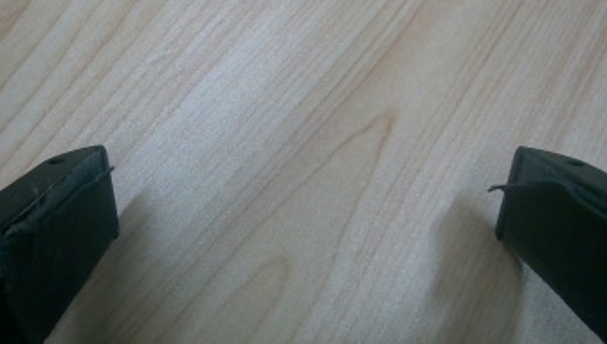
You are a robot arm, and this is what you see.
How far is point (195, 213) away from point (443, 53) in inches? Looks like 3.4 inches.
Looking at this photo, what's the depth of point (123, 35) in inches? Roughly 4.5 inches.
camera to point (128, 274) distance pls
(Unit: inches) Approximately 3.5 inches.
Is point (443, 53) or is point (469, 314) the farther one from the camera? Point (443, 53) sits farther back.
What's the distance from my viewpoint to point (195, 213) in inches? Roughly 3.8 inches.
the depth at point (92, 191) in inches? The camera is 2.9 inches from point (92, 191).
